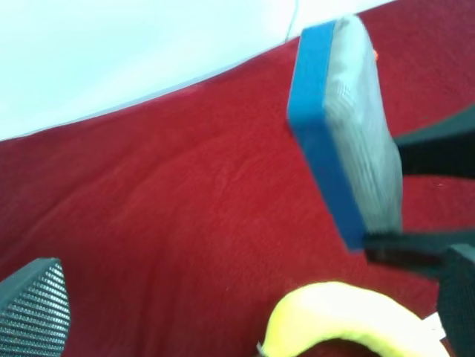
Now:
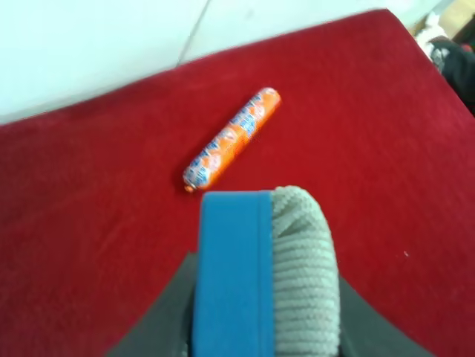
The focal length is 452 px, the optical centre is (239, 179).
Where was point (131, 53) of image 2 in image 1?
[248, 33]
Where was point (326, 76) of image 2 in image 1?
[424, 35]
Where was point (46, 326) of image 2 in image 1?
[202, 226]
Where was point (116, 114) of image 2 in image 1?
[240, 82]
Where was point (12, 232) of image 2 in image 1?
[174, 164]
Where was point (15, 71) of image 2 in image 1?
[168, 53]
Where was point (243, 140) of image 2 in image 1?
hidden
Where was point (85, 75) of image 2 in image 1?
[215, 55]
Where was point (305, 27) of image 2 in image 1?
out of view
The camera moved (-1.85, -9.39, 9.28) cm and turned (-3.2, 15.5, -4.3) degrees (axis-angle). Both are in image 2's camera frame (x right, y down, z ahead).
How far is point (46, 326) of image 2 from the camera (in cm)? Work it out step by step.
Match in image 1: (202, 226)
Lens distortion: small
Corrected for the turn = (202, 226) rotated by (3.2, -15.5, 4.3) degrees = (71, 195)
Shift in y = 195 − 326 = -131 px
Pixels from centre = 195 − 179 = 16 px
Depth = (focal length × move down − pixels from centre × move ahead) ÷ shift = (452 × (-9.39) − 16 × 9.28) ÷ (-131) = (-4244.28 − 148.48) ÷ (-131) = -4392.76 ÷ (-131) = 33.5 cm
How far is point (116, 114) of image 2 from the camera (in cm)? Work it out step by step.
Match in image 1: (240, 82)
Lens distortion: small
Corrected for the turn = (240, 82) rotated by (3.2, -15.5, 4.3) degrees = (123, 47)
Shift in y = 47 − 114 = -67 px
Pixels from centre = 47 − 179 = -132 px
Depth = (focal length × move down − pixels from centre × move ahead) ÷ shift = (452 × (-9.39) − (-132) × 9.28) ÷ (-67) = (-4244.28 − (-1224.96)) ÷ (-67) = -3019.32 ÷ (-67) = 45.1 cm
